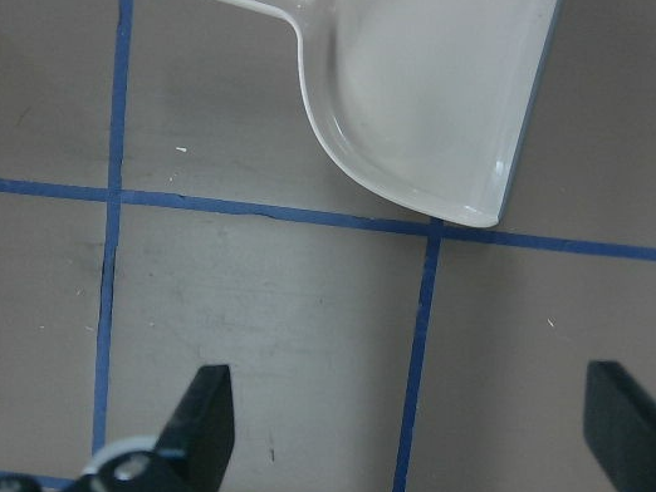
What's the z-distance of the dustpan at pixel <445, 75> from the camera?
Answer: Relative to the camera, the dustpan at pixel <445, 75> sits at a depth of 0.408 metres.
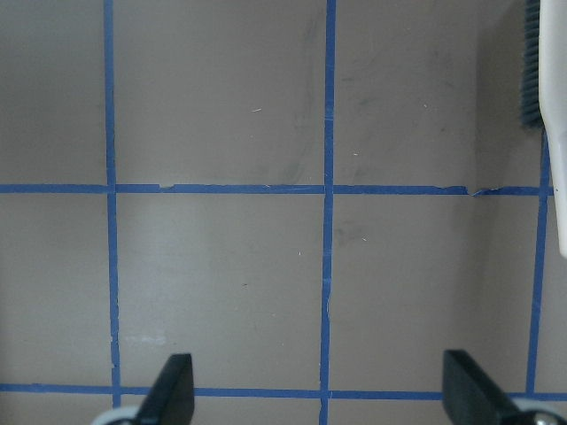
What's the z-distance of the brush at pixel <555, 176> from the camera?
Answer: Relative to the camera, the brush at pixel <555, 176> sits at a depth of 0.391 metres.
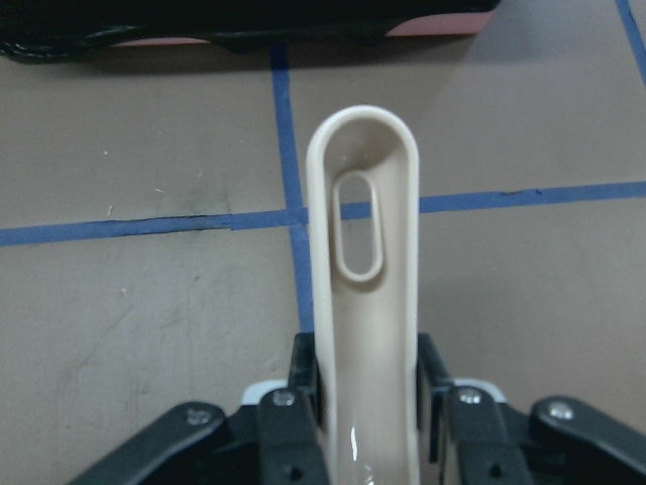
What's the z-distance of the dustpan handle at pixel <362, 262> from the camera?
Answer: Relative to the camera, the dustpan handle at pixel <362, 262> sits at a depth of 0.263 metres.
